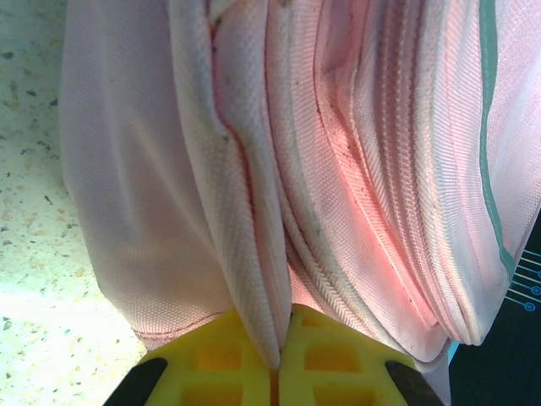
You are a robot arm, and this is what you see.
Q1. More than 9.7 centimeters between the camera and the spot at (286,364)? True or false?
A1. False

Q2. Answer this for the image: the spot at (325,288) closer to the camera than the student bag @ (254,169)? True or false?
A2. False

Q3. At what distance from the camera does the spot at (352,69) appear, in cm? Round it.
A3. 8 centimeters

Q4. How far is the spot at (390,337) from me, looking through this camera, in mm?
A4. 116 millimeters

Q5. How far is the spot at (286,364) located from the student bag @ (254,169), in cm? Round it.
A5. 4 centimeters

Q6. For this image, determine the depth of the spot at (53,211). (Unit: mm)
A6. 115 millimeters

